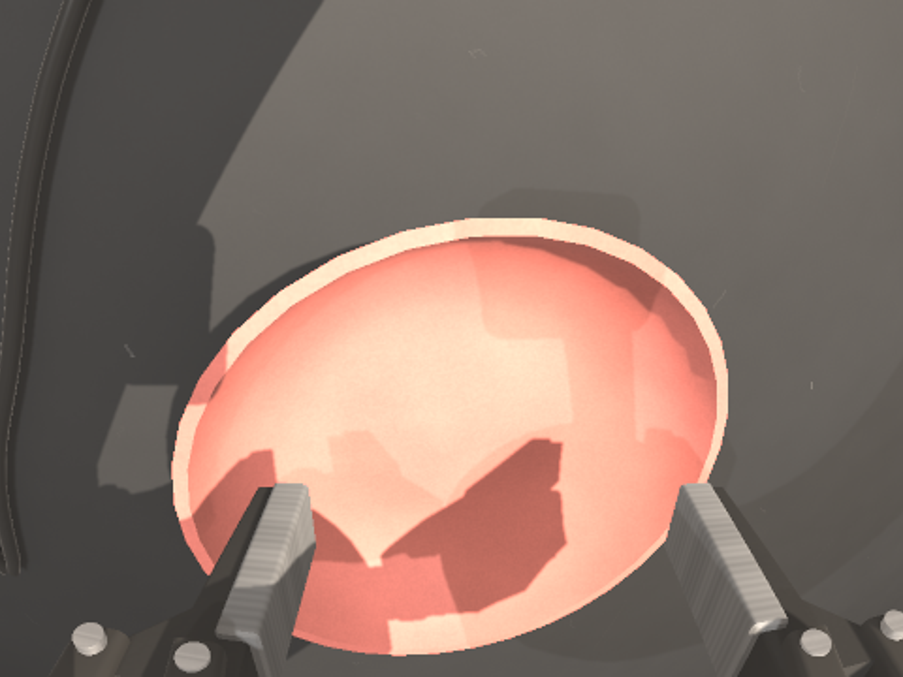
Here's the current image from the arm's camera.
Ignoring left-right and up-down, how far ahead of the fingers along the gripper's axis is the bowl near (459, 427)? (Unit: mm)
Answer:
42 millimetres.
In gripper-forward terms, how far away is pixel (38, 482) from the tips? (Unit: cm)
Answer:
2.4 centimetres.
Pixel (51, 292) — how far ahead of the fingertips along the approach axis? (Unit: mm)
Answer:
21 millimetres.
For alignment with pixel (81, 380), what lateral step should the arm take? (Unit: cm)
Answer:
Left by 9.2 centimetres.
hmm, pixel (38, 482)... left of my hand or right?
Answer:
Left.
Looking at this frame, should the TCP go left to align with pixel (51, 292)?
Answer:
Yes.
